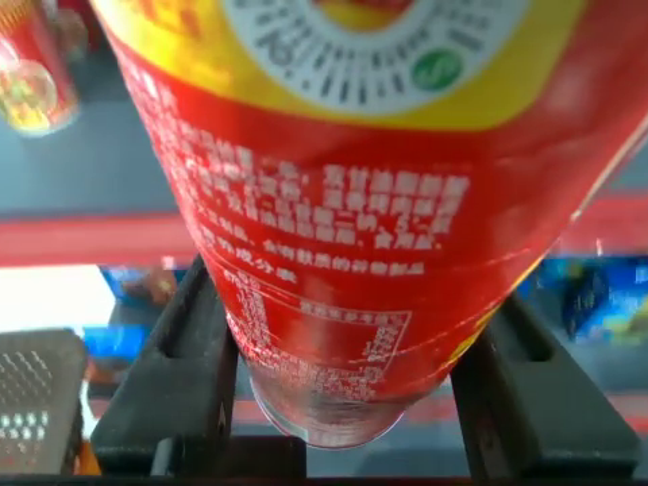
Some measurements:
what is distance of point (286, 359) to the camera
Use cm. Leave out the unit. 7.1
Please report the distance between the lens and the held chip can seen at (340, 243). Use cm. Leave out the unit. 4.5
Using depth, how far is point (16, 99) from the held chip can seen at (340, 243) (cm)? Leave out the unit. 37.4
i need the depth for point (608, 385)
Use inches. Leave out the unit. 24.2
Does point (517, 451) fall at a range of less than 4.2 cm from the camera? No
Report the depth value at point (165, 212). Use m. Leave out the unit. 0.295
